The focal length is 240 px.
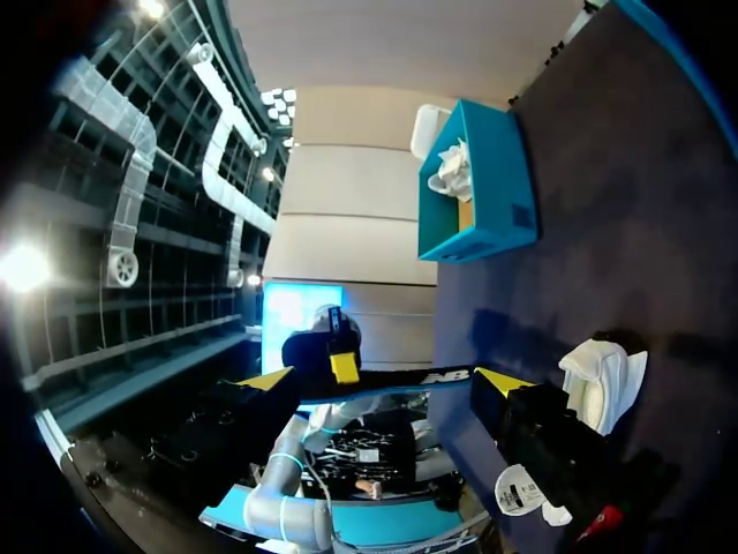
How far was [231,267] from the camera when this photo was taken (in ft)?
15.495

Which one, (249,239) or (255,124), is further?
(249,239)

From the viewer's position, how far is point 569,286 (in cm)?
30.2

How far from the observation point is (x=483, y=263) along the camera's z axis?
23.28 inches

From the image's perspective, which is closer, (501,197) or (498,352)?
(501,197)

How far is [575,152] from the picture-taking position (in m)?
0.255

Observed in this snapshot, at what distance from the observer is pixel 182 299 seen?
351.5 centimetres

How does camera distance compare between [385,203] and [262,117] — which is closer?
[385,203]

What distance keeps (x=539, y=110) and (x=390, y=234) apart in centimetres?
189.9

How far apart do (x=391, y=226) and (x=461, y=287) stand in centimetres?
161.8

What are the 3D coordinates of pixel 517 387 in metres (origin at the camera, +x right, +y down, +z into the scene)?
(0.052, 0.041, 0.079)

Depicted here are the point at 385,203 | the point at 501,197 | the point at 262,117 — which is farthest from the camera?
the point at 262,117

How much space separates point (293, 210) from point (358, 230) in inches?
26.36

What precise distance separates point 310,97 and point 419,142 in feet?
3.367

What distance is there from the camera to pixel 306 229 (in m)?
2.095

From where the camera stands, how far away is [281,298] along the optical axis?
5.808 feet

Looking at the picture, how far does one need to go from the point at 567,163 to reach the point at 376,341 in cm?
198.5

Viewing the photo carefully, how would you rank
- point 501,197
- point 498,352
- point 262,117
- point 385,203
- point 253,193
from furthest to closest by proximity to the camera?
point 253,193
point 262,117
point 385,203
point 498,352
point 501,197

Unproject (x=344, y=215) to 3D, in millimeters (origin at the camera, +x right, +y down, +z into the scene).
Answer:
(-390, -646, 2206)

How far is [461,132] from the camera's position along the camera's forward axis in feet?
1.549

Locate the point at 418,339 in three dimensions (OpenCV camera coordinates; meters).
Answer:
(0.295, 0.511, 2.162)

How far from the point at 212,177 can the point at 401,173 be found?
3680mm

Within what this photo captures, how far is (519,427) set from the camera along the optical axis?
6.1 centimetres
